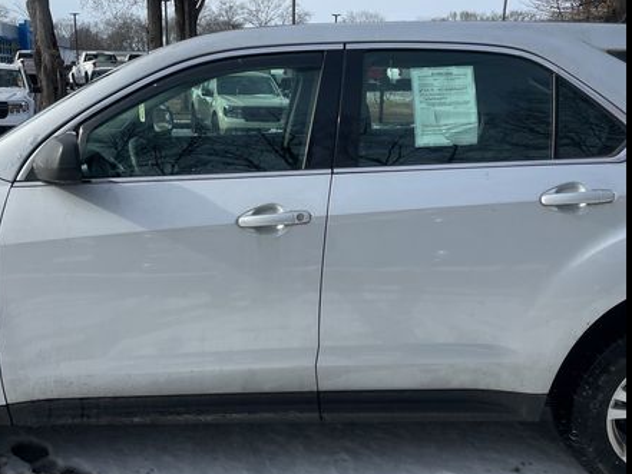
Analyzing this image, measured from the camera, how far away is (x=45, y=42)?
16.6 m

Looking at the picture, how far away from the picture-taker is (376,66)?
274 centimetres

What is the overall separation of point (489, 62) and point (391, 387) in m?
1.27

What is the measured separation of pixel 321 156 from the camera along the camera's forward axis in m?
2.67

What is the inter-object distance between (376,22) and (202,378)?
153 cm

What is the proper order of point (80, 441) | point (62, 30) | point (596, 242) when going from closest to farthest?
point (596, 242)
point (80, 441)
point (62, 30)

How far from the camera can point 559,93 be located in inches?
108

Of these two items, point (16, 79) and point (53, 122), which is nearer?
point (53, 122)

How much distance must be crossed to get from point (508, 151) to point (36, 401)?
78.0 inches

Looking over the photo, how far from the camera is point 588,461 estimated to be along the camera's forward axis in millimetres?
2830

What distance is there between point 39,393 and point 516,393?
1781 mm

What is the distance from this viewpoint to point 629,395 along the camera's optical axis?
249 centimetres

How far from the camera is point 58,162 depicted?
8.11ft

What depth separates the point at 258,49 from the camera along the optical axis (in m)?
2.75

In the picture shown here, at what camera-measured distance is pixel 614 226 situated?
2.62 m

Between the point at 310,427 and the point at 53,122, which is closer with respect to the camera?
the point at 53,122

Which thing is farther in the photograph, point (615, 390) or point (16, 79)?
point (16, 79)

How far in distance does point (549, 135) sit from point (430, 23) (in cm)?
63

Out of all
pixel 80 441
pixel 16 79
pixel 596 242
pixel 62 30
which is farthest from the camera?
pixel 62 30

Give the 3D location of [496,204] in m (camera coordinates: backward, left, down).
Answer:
(-2.62, -0.64, -0.12)

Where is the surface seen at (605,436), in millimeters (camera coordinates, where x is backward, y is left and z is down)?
(-2757, -1086, 749)

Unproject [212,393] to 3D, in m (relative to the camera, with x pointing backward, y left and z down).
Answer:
(-2.68, 0.39, 0.58)

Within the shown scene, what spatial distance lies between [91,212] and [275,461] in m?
1.29
